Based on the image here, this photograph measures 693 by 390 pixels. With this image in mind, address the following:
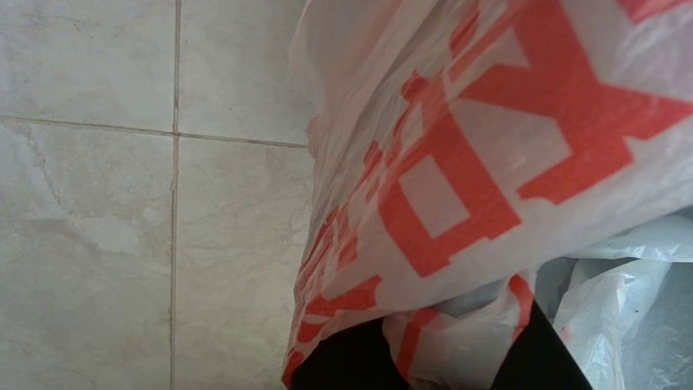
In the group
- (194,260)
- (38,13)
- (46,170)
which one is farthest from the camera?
(194,260)

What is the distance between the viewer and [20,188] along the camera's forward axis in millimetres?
311

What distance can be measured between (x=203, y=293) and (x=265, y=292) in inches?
2.09

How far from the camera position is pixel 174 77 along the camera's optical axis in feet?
0.986

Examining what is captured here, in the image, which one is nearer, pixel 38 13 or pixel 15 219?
pixel 38 13

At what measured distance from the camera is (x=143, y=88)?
0.982 feet

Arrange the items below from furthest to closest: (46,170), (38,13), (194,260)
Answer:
(194,260), (46,170), (38,13)

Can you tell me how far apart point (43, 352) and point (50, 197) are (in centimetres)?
15.4

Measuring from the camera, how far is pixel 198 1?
0.283 metres

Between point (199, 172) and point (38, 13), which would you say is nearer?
point (38, 13)

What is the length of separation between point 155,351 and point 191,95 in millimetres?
245

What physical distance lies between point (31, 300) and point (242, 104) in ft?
0.754

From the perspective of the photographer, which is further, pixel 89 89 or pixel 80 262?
pixel 80 262

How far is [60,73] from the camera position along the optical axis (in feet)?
0.932

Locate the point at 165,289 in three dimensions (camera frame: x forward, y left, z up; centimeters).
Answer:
(37.9, 15.3, -8.0)

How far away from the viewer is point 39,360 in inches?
15.13

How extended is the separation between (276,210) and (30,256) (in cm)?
18.4

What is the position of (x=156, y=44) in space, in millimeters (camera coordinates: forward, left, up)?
(289, 121, 96)

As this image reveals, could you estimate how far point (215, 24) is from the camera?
292 millimetres

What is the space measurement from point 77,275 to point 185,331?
0.340 ft

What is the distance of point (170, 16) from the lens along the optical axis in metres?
0.283

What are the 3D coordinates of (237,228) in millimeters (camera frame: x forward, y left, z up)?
(366, 89, -27)

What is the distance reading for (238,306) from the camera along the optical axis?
40.7cm
